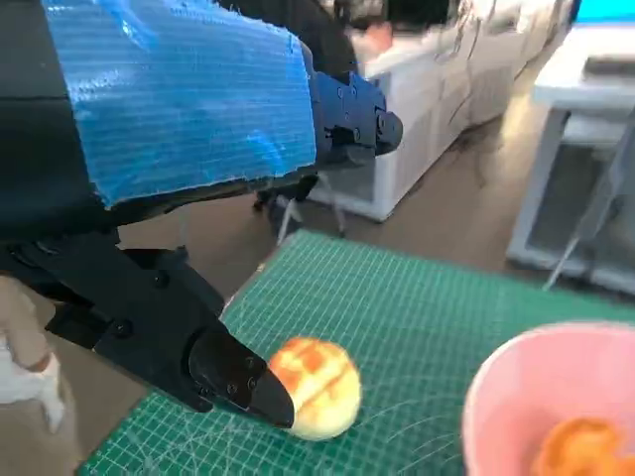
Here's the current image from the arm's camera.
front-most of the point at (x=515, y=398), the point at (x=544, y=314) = The point at (x=515, y=398).
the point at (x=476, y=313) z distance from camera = 16 inches.
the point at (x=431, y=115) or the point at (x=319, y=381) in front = The point at (x=319, y=381).
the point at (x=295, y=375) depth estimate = 11 inches.
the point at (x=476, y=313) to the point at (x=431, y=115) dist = 72 inches.
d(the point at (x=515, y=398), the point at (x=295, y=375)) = 6 inches.
